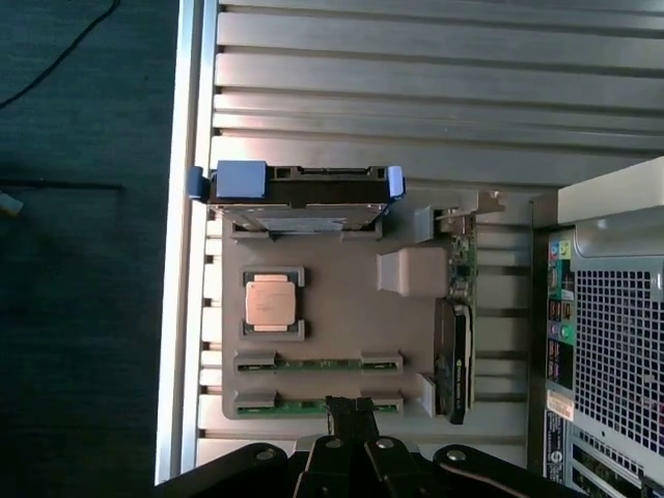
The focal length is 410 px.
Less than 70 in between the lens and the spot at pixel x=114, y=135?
yes
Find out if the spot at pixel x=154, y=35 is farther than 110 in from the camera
no
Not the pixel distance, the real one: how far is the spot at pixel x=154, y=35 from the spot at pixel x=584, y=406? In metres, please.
I'd say 1.458 m.
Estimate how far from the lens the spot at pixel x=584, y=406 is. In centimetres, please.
The depth is 31.2 cm.
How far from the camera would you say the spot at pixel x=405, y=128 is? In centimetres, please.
Estimated at 39.2 cm.
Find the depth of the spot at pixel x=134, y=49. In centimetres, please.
126.8 cm or so.
